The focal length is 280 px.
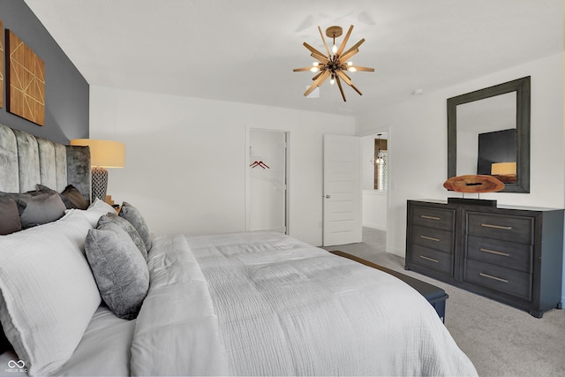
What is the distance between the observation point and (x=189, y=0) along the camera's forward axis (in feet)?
6.58

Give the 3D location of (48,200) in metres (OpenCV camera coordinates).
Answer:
(-1.26, 0.07, 1.53)

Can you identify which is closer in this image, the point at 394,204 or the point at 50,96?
the point at 50,96

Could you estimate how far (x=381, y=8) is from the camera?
6.82ft

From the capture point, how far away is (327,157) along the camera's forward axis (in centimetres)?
518

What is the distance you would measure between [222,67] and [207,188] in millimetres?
1902

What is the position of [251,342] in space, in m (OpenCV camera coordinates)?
(-0.12, 0.57, 1.05)

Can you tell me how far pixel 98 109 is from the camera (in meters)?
3.84

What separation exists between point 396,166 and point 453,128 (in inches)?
40.8

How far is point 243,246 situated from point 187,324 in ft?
4.23

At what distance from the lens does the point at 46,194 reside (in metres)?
1.58

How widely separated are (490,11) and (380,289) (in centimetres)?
221

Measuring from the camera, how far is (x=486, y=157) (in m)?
3.41

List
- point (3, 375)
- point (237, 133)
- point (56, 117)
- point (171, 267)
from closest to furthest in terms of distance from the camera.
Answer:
1. point (3, 375)
2. point (171, 267)
3. point (56, 117)
4. point (237, 133)

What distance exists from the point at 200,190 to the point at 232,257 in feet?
8.67

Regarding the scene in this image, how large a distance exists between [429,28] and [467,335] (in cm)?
248

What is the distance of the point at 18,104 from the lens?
185cm

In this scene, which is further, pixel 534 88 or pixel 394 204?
pixel 394 204

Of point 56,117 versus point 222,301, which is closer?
point 222,301

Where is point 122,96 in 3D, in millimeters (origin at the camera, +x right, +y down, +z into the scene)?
(-2215, -1269, 3932)

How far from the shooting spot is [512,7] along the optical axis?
2062 mm

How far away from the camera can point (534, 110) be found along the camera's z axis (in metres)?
2.96

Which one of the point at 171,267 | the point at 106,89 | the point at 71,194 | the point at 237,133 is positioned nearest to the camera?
the point at 171,267
